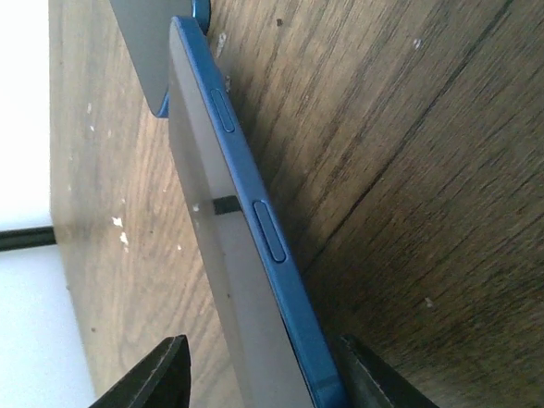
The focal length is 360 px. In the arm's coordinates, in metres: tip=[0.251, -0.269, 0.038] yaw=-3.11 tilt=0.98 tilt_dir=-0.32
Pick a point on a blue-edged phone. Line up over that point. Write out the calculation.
Blue-edged phone: at (296, 401)
Where the gripper would land: (265, 355)
Offset right in the picture: about 0.017 m
Offset up in the picture: about -0.003 m
Picture right, in the arm's axes = (cos(yaw), sin(yaw)) = (cos(-3.11), sin(-3.11)) = (-1.000, -0.032)
Picture up, in the arm's axes = (-sin(yaw), cos(yaw)) = (0.032, -1.000)
Move = offset right * picture right + offset up * picture up = 0.017 * (-1.000, -0.032) + (-0.003) * (0.032, -1.000) = (-0.017, 0.002) m
Goal = tip + move = (0.251, -0.269) + (-0.017, 0.002) = (0.234, -0.267) m
Length of the move = sqrt((-0.017)^2 + 0.002^2) = 0.017 m
Lined up before the move (within 0.02 m)? 0.017 < 0.02, so yes
